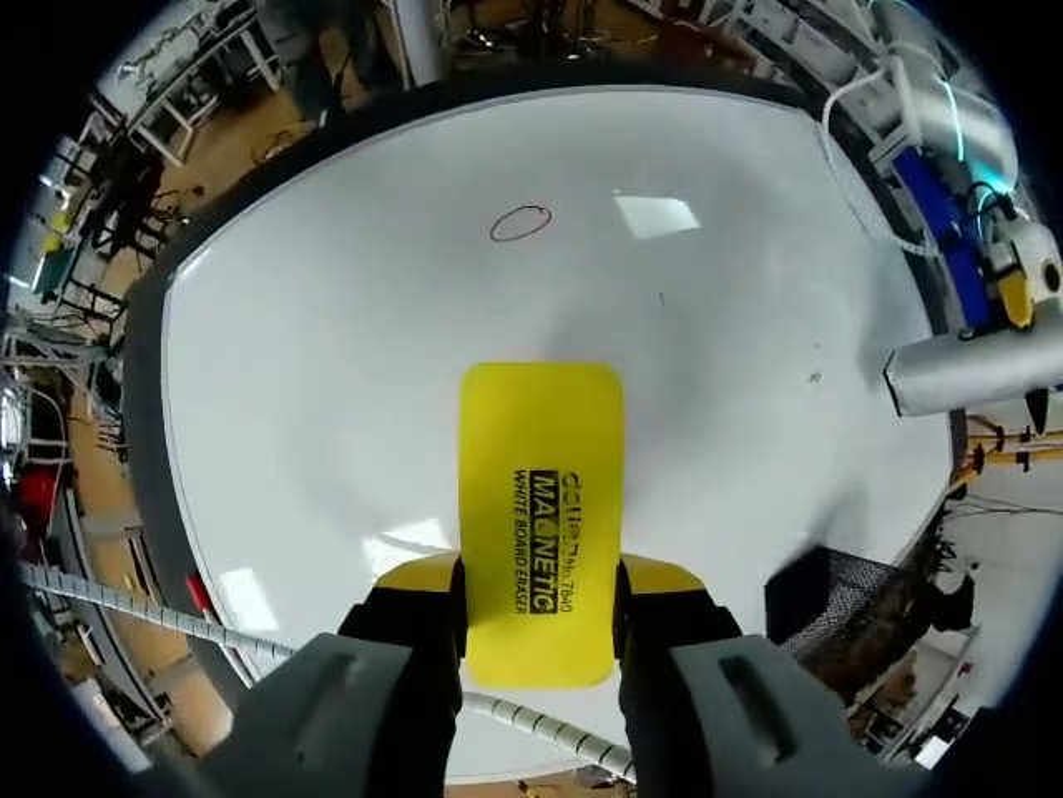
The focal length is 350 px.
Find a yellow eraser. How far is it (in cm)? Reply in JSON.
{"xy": [540, 428], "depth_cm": 9.9}
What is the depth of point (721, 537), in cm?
20.2
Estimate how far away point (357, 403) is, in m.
0.20
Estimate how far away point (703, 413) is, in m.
0.21
